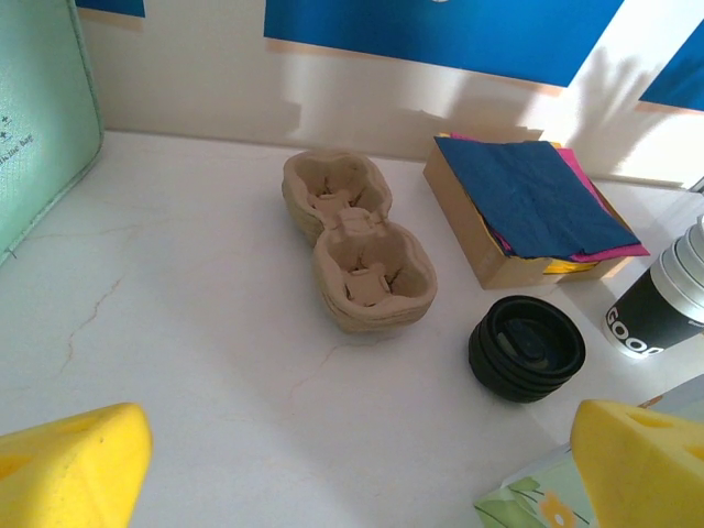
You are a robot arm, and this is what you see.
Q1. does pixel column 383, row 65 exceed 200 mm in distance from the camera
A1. Yes.

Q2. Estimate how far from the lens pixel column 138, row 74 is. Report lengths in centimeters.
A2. The depth of pixel column 138, row 74 is 50 cm.

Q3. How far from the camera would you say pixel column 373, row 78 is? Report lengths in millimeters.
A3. The z-distance from the camera to pixel column 373, row 78 is 550 mm.

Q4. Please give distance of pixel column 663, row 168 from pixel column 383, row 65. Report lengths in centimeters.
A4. The 3D distance between pixel column 663, row 168 and pixel column 383, row 65 comes to 56 cm.

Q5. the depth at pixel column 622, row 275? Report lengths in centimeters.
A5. Relative to the camera, pixel column 622, row 275 sits at a depth of 57 cm.

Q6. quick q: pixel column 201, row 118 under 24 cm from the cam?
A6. No.

